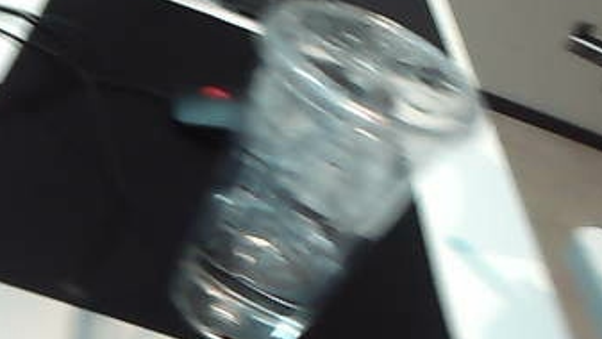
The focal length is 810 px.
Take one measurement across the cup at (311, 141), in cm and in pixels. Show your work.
True size ~ 16.2 cm
Opposite edges: (179, 309), (402, 28)
Apparent size = sqrt((402 - 179)**2 + (309 - 28)**2) = 359 px
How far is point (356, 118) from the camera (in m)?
0.29
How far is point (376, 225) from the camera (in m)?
0.34
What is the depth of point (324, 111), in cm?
29.2
